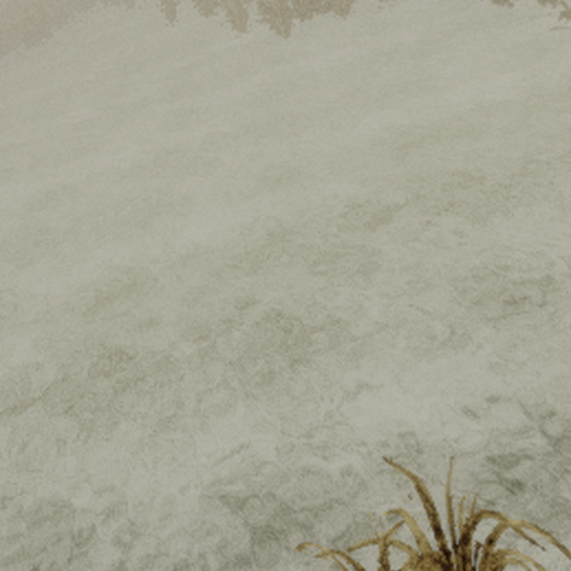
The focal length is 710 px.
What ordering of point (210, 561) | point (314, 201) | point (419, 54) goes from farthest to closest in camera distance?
1. point (419, 54)
2. point (314, 201)
3. point (210, 561)

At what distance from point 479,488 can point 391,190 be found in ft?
18.9

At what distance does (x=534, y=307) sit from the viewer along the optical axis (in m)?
7.36

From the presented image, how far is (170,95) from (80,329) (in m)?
10.5

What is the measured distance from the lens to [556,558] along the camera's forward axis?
4.89 meters

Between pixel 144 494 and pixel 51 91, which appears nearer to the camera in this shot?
pixel 144 494

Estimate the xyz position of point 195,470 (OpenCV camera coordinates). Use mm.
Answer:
(-877, 1763, 6514)

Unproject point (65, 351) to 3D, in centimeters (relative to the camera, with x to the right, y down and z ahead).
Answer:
(-296, 89, 908)

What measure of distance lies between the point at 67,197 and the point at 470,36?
29.6 ft

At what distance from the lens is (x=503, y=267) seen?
8.10 metres

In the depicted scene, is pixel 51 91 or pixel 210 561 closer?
pixel 210 561

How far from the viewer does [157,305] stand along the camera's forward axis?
948cm

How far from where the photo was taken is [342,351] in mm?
7546

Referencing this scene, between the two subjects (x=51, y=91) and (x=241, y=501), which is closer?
(x=241, y=501)

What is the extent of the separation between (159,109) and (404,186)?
29.9ft

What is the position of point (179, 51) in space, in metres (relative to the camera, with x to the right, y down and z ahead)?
(-3.44, -7.28, 22.51)

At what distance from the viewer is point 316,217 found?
34.3 ft

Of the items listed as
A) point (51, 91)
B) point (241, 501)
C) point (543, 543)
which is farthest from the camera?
point (51, 91)

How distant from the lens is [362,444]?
629cm

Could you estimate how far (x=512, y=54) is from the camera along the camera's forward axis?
1393 centimetres

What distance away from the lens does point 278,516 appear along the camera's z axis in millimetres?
5784

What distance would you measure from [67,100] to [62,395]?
15500mm

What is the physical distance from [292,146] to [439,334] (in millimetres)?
6635
